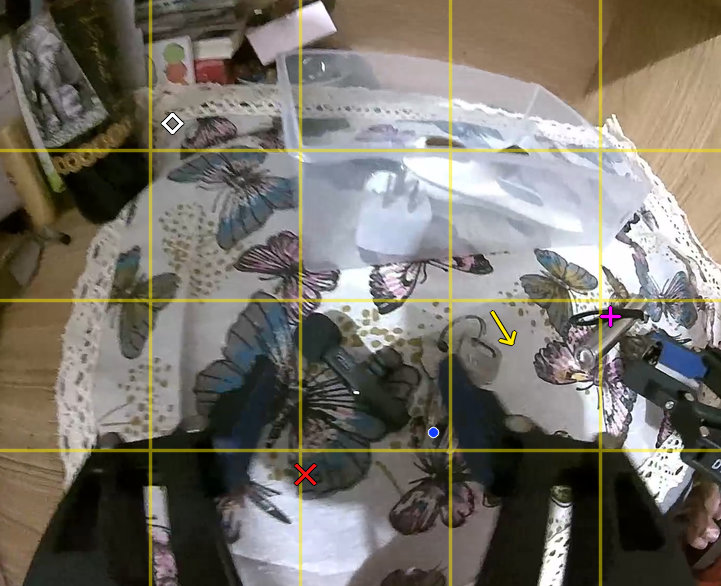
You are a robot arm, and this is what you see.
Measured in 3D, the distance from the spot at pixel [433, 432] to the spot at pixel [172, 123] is 0.27 m.
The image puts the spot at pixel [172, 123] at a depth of 0.20 m.
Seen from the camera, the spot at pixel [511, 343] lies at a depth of 0.15 m.
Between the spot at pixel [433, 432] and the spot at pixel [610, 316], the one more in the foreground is the spot at pixel [433, 432].
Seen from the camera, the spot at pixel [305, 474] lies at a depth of 0.11 m.
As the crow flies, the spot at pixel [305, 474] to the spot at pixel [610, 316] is 0.21 m.
